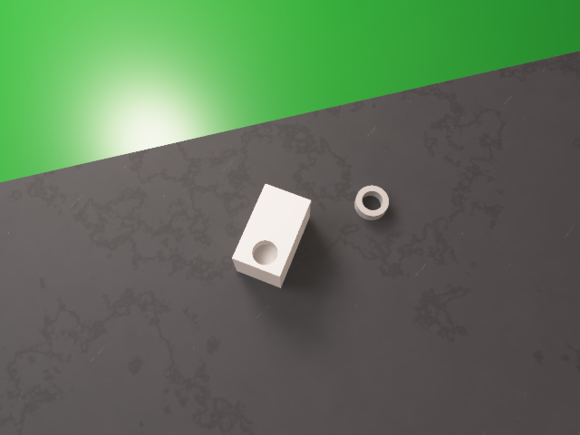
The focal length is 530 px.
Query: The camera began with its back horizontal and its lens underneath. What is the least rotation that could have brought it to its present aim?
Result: 20°
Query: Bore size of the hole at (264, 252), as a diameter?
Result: 36 millimeters
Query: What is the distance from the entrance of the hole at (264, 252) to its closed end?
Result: 20 millimeters
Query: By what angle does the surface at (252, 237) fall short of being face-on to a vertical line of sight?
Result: 1°
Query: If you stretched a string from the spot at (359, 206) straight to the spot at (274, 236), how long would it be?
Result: 153 millimeters
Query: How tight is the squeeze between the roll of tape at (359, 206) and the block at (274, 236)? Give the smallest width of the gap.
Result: 73 millimeters
